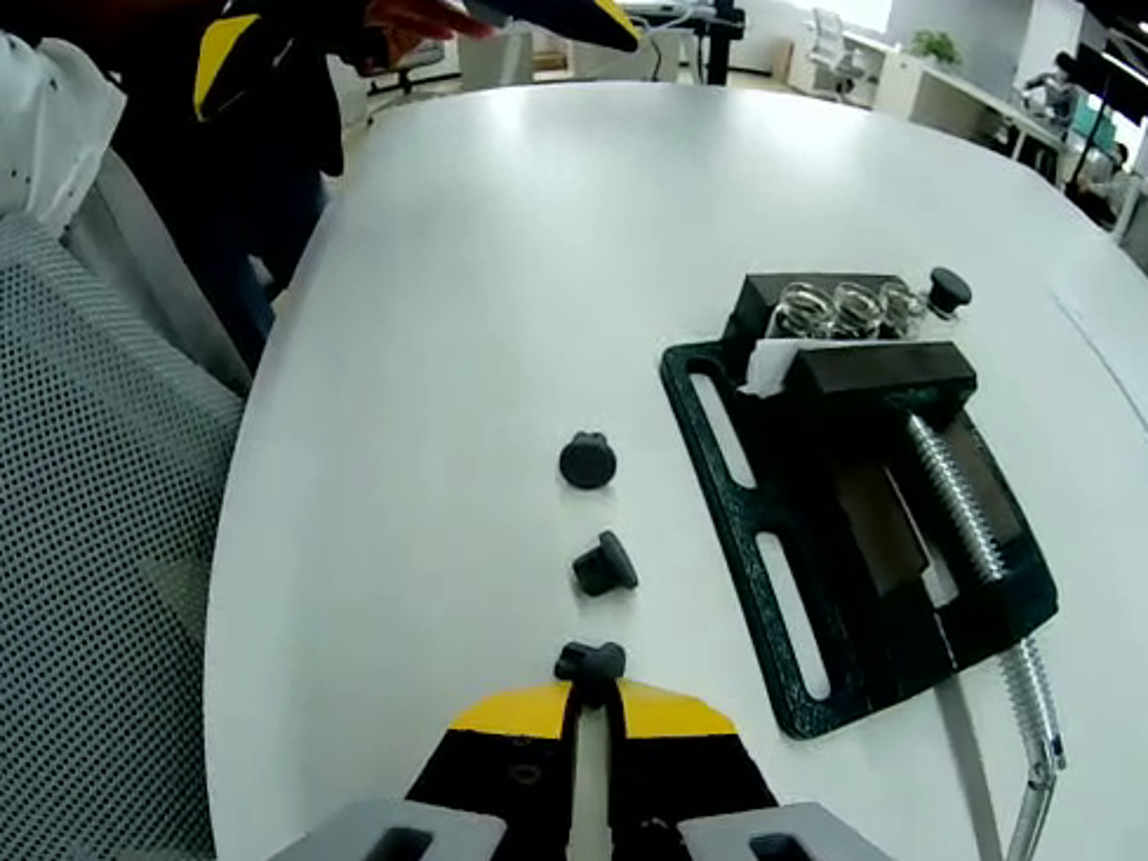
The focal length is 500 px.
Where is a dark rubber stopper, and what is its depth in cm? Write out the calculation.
Pixel: (601, 568)
Endpoints: (576, 580), (627, 555)
Size in the image = √((627 - 576)² + (580 - 555)²) = 57 px
Actual size ≈ 1.6 cm
Distance = focal length × actual size / size in the image = 500 × 1.6 / 57 = 14.0 cm
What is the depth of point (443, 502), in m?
0.163
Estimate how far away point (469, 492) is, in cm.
16.5
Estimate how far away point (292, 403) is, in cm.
18.9
